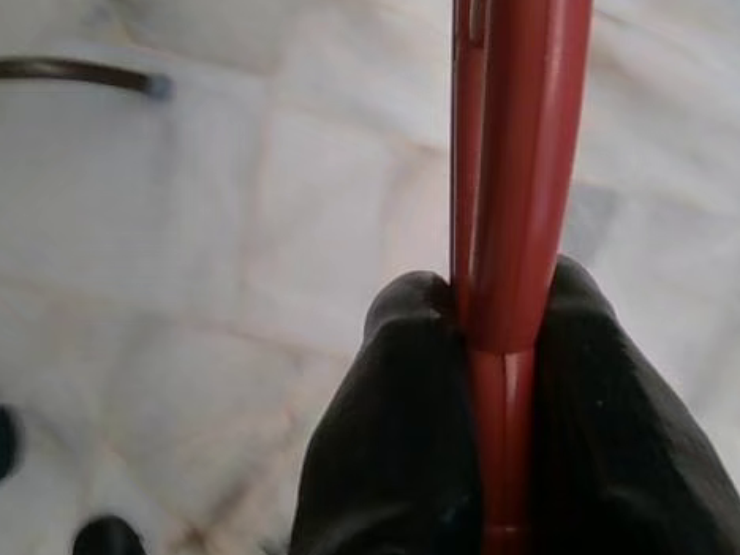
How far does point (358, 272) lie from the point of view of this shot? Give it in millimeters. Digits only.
702
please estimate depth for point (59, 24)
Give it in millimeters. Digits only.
812
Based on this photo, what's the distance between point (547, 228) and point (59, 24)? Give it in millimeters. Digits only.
906
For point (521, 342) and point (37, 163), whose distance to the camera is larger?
point (37, 163)
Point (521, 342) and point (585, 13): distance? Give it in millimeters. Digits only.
33
